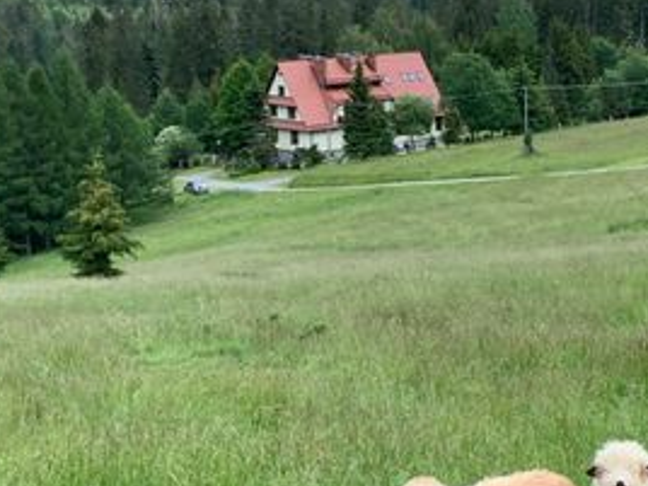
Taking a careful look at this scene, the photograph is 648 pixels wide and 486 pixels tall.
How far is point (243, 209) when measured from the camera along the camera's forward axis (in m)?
72.5

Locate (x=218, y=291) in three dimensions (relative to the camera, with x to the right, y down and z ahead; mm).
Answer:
(-2382, 1121, 23514)

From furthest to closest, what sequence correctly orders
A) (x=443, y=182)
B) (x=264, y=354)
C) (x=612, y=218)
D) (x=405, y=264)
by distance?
1. (x=443, y=182)
2. (x=612, y=218)
3. (x=405, y=264)
4. (x=264, y=354)

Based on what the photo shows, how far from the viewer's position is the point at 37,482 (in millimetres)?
7580

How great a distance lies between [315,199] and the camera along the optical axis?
233 ft

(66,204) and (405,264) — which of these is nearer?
(405,264)

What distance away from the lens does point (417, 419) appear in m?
8.53

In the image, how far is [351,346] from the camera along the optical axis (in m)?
13.0

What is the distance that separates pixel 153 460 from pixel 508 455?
108 inches

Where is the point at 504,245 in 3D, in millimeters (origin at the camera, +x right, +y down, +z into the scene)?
(6719, 99, 36247)

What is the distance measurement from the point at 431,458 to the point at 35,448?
10.9ft

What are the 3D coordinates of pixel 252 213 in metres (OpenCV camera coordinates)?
(-4.75, -2.00, 69.10)

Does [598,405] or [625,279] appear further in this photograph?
[625,279]

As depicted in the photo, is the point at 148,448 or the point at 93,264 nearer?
the point at 148,448

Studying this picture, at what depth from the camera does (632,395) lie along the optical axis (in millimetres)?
9019

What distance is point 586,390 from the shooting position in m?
9.24

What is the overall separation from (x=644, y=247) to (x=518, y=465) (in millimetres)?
20052

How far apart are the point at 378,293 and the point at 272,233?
38.4 metres

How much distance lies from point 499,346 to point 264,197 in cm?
6472

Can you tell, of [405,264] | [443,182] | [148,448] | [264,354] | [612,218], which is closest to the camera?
[148,448]

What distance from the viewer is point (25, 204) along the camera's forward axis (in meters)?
78.6

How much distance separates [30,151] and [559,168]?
4036 cm

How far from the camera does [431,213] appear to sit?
2180 inches
